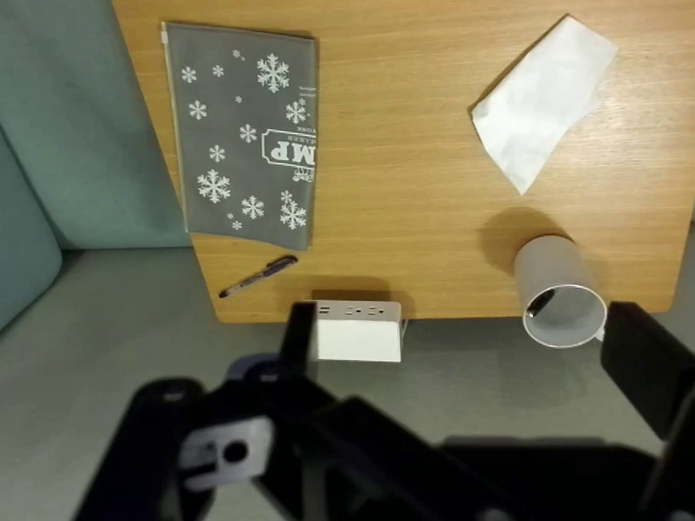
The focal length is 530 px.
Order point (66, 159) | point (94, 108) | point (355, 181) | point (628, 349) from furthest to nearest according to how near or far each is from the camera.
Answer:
point (66, 159) → point (94, 108) → point (355, 181) → point (628, 349)

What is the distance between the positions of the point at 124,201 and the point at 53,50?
0.918ft

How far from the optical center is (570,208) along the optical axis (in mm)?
659

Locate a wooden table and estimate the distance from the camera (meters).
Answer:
(398, 95), 0.608 meters

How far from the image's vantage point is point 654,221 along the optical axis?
2.154 feet

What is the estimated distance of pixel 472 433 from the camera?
65.0 centimetres

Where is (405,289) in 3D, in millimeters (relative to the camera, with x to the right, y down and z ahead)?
(83, 42, 761)

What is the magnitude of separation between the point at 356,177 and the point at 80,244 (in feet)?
2.341

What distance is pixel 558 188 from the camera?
0.648m

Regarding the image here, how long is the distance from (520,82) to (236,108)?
32.5 centimetres

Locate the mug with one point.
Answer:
[546, 265]

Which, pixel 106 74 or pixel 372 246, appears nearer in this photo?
pixel 372 246

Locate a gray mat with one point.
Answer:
[239,133]

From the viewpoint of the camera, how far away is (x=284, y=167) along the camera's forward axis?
25.73 inches

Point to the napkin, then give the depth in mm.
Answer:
(541, 104), 594 mm

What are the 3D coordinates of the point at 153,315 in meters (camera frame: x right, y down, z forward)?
(-0.334, 0.095, 0.927)

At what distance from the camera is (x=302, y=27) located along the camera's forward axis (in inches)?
22.88

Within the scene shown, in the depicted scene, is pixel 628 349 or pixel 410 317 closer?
pixel 628 349

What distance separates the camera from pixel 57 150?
0.986 m

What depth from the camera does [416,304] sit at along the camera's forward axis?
772 mm

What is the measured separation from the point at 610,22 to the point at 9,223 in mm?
981
